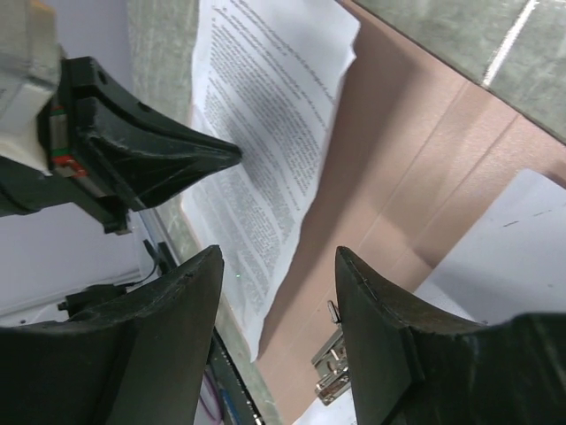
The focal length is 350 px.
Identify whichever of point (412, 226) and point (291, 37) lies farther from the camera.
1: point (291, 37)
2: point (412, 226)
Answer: 1
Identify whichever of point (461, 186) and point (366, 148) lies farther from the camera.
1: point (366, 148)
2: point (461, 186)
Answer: 1
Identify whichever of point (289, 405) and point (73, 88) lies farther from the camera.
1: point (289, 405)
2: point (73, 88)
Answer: 1
